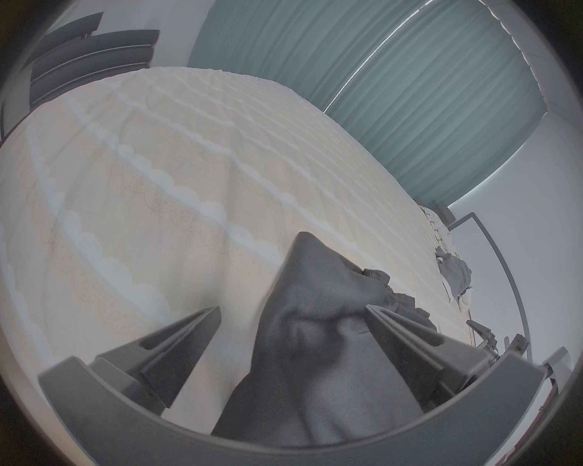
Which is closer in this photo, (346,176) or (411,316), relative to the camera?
(411,316)

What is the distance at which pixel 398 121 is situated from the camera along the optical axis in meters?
1.038

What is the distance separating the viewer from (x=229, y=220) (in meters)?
0.122

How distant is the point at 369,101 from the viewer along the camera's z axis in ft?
3.305

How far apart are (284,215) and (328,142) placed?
398 mm

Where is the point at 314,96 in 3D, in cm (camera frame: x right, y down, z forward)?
(20.4, -120.6, 110.5)

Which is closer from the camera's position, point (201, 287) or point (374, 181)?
point (201, 287)

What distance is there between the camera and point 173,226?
9.4cm

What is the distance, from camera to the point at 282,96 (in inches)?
21.38

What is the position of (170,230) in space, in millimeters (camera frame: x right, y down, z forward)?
(-81, -2, 91)

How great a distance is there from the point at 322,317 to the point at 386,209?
1.359 feet

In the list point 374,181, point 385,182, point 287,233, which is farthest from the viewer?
point 385,182

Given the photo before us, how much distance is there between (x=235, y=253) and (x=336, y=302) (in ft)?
0.295

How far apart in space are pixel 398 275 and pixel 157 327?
12.96 inches

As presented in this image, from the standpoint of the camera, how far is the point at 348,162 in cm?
44.1

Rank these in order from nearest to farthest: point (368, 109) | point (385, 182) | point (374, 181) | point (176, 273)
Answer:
point (176, 273)
point (374, 181)
point (385, 182)
point (368, 109)

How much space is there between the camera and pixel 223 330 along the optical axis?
8.0cm

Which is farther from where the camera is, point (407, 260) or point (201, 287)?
point (407, 260)

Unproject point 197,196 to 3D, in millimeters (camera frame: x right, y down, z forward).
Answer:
(-76, -30, 115)

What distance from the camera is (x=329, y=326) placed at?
0.111m

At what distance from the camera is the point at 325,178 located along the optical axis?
0.271 metres

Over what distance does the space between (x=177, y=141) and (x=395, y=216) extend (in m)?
0.544

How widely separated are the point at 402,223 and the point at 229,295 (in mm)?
546
